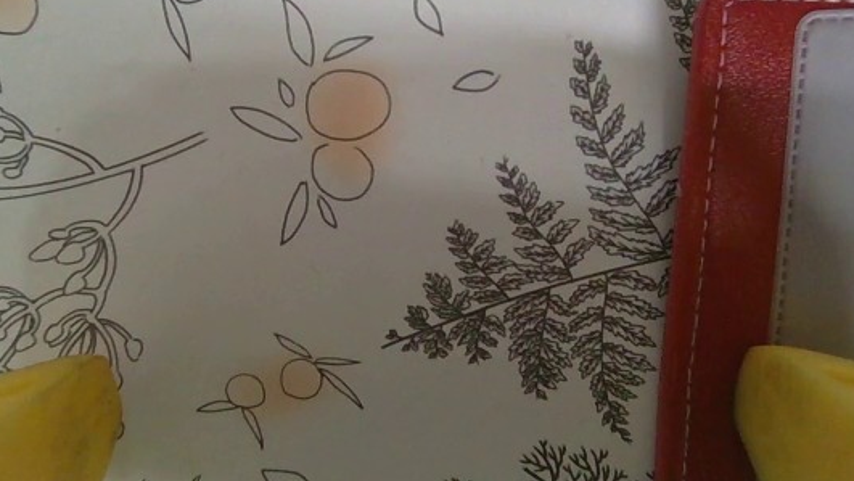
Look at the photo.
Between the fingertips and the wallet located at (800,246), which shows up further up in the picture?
The wallet located at (800,246).
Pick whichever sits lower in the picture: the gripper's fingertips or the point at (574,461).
The point at (574,461).
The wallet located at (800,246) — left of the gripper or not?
No.
